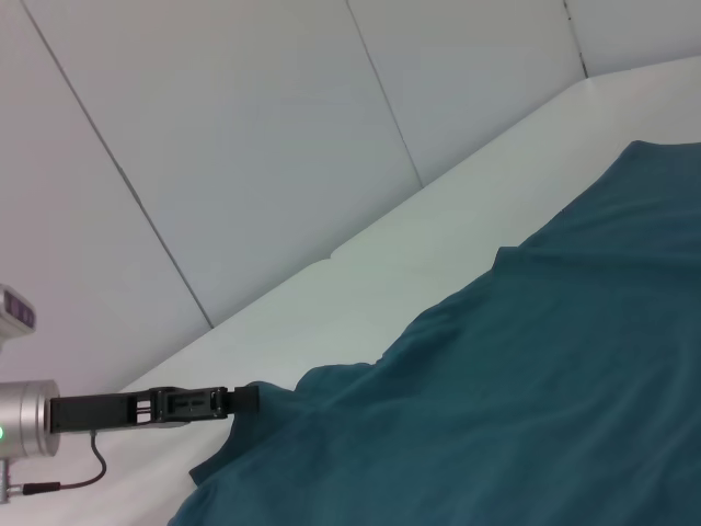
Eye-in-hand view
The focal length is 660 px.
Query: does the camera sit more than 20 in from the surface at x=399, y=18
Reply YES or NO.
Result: YES
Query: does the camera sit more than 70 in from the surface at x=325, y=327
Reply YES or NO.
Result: NO
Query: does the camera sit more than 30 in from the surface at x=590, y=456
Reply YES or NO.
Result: NO
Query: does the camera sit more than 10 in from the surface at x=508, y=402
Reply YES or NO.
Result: YES
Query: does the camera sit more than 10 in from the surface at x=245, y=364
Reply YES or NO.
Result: YES
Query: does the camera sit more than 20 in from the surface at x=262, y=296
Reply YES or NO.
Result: YES
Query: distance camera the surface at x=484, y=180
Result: 36 in
